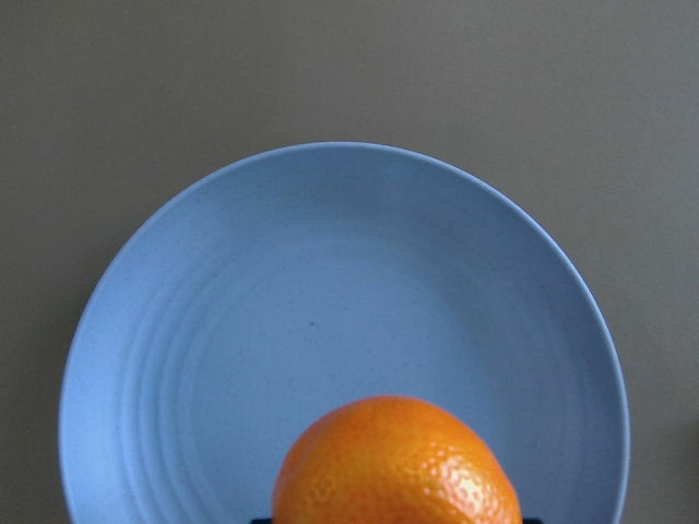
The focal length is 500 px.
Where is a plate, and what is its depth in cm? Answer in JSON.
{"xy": [319, 277], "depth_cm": 23.2}
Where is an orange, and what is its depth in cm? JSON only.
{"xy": [384, 459], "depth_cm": 11.8}
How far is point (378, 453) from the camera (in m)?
0.12
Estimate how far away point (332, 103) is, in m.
0.25
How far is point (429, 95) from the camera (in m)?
0.25
